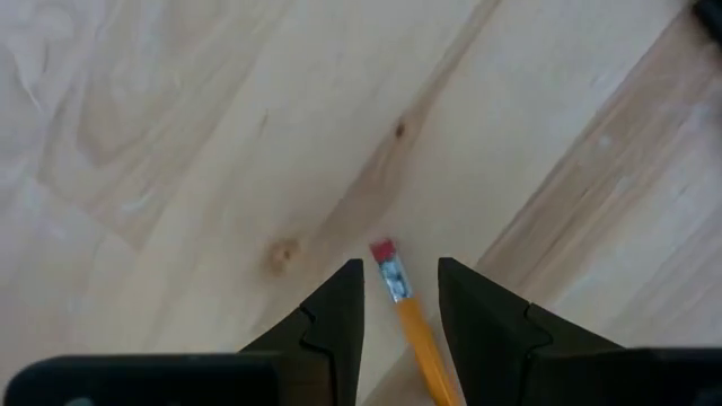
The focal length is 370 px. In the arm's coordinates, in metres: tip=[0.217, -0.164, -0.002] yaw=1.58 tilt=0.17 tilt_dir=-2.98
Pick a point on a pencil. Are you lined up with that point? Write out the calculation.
Pencil: pixel (408, 321)
Where the gripper would land: (395, 256)
Error right in the image ≈ 0.004 m
Error up in the image ≈ -0.023 m
Image right, in the arm's axes = (cos(yaw), sin(yaw)) = (cos(1.58), sin(1.58)) = (-0.009, 1.000)
Image up, in the arm's axes = (-sin(yaw), cos(yaw)) = (-1.000, -0.009)
Move = error right * image right + error up * image up = 0.004 * (-0.009, 1.000) + (-0.023) * (-1.000, -0.009) = (0.023, 0.004) m
Goal = tip + move = (0.217, -0.164) + (0.023, 0.004) = (0.240, -0.160) m
Distance to move = sqrt(0.023^2 + 0.004^2) = 0.023 m
Lined up (within 0.02 m)? 0.023 >= 0.02, so no
